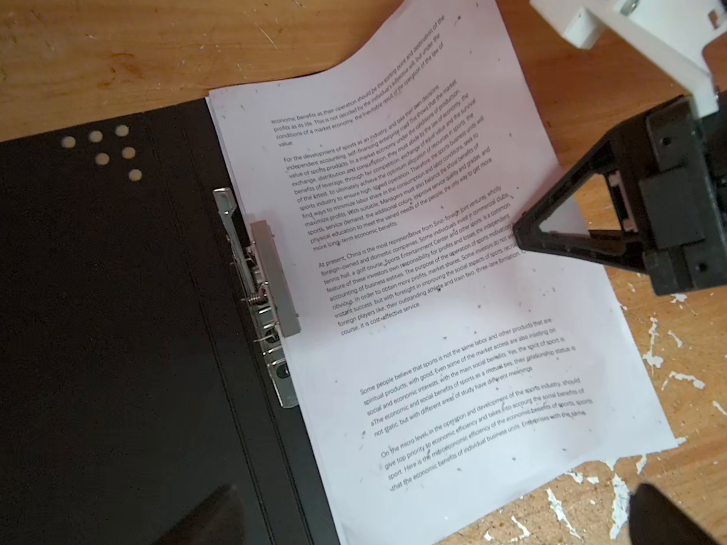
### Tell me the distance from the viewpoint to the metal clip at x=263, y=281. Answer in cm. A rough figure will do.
26 centimeters.

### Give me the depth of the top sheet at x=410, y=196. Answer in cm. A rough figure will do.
29 centimeters.

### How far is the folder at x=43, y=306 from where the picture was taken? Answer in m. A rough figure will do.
0.27 meters.

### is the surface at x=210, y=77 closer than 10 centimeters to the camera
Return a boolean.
False

